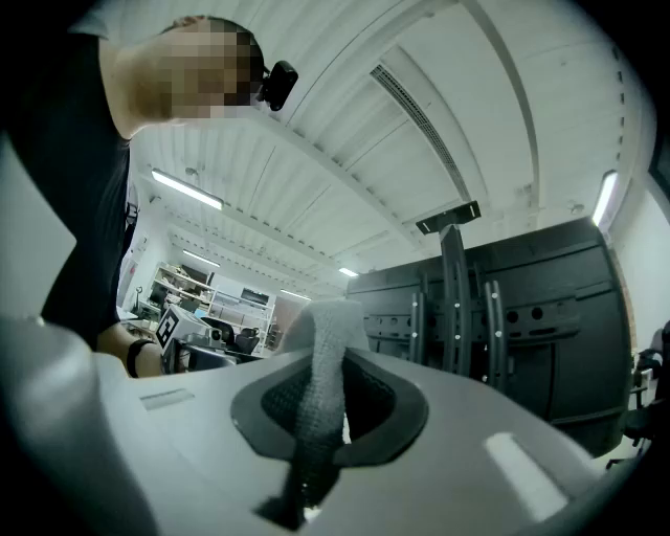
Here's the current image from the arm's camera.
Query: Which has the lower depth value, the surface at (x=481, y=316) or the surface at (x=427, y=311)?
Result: the surface at (x=481, y=316)
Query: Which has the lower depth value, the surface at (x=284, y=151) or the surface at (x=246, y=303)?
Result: the surface at (x=284, y=151)
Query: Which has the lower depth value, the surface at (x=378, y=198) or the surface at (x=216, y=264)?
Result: the surface at (x=378, y=198)
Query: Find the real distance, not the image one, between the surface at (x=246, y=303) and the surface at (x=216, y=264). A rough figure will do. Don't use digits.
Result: one hundred sixty-seven centimetres
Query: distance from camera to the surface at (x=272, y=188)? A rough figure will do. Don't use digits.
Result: one hundred ninety-one centimetres
